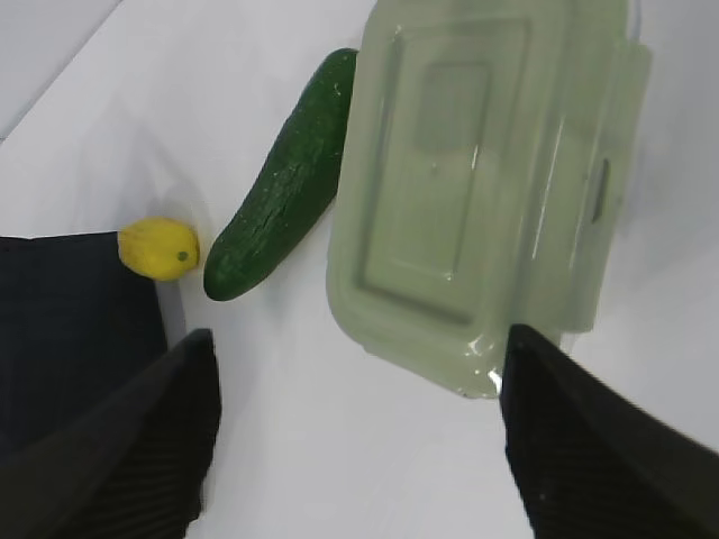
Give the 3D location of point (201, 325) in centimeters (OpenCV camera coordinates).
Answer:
(-12.0, 5.7, 41.2)

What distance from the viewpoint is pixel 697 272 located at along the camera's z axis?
0.189m

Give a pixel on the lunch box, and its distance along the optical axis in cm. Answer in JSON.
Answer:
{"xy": [482, 181], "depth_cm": 17.6}

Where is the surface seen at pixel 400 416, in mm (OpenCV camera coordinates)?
(19, 84, 277)

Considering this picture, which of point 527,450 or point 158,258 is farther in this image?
point 158,258

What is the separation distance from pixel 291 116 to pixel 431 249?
0.133 m

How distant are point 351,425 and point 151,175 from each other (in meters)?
0.296

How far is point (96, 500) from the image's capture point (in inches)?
2.62

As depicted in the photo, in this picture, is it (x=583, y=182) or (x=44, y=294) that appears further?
(x=44, y=294)

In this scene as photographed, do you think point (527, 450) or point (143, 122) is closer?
point (527, 450)

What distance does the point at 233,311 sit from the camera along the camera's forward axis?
0.384m

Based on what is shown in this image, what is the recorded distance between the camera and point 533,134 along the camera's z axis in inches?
6.47

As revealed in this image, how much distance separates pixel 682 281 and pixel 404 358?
0.100 meters

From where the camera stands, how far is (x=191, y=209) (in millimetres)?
428

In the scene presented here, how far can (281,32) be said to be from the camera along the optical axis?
356mm

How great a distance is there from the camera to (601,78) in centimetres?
15.8

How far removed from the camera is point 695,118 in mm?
191

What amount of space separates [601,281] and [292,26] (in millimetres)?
246
